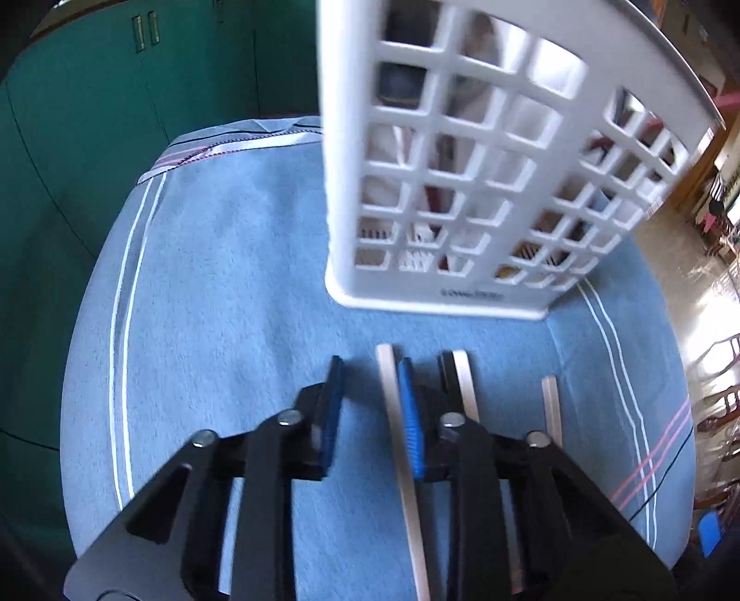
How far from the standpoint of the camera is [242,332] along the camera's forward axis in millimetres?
130

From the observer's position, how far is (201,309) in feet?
0.436

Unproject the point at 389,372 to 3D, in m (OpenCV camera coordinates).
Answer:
(0.009, 0.037, 0.129)

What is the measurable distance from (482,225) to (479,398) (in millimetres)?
84

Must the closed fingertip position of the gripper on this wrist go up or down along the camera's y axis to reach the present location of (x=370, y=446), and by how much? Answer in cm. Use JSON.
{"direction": "down", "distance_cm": 3.2}

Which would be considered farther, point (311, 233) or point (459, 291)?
point (311, 233)

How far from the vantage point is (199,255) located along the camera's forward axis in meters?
0.149

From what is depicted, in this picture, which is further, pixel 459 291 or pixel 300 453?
pixel 459 291

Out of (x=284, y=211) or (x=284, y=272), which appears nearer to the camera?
(x=284, y=272)

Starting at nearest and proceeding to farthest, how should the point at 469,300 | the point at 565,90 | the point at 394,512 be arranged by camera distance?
the point at 565,90 → the point at 394,512 → the point at 469,300

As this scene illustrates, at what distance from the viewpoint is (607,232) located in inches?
3.42

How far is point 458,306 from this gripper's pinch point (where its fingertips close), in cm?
5.6

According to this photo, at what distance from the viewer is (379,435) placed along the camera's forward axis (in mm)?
114

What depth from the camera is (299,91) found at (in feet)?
3.414

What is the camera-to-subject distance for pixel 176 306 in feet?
0.430

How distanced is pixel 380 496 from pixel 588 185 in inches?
5.68

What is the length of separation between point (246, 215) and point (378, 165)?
123mm

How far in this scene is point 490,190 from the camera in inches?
3.12

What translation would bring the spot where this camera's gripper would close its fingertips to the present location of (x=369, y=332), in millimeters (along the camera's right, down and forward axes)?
(0, -16, 8)

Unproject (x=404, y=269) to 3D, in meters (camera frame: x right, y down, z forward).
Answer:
(0.015, -0.010, 0.121)

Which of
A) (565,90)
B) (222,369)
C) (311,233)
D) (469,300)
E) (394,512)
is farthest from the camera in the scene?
(311,233)

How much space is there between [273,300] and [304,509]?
0.102 metres

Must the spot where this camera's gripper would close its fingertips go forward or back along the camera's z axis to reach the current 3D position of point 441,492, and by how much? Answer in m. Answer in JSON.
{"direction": "back", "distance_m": 0.029}

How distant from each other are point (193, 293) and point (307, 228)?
0.256 feet

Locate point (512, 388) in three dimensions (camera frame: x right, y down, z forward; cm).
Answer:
(7.4, 5.0, 13.0)

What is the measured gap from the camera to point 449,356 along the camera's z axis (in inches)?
5.25

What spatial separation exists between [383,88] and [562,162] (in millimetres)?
56
